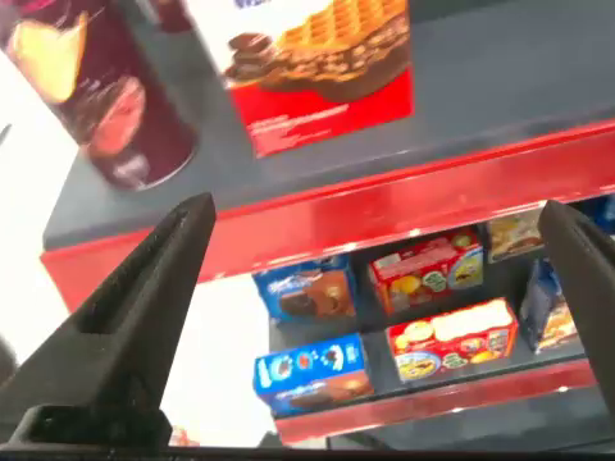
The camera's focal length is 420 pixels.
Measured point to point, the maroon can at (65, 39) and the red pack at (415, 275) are 0.458 m apart.
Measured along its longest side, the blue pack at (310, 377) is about 0.135 m.
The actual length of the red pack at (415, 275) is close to 0.151 m.
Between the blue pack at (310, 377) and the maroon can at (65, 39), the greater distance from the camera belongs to the blue pack.
